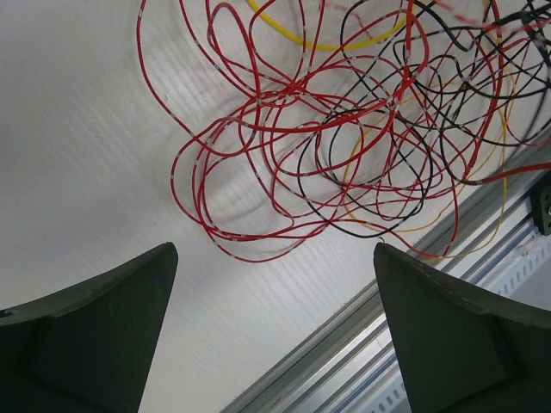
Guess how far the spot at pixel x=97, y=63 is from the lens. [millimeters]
Maybe 164 mm.
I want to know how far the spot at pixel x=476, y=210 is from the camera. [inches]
The camera is 12.4 in from the spot at pixel x=476, y=210.
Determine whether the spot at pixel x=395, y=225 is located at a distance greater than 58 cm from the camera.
nope
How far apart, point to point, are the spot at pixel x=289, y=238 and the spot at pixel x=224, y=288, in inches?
I get 2.2 in.
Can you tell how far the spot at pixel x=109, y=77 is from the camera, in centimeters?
The depth is 16.8 cm.
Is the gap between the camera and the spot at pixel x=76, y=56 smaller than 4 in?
nope
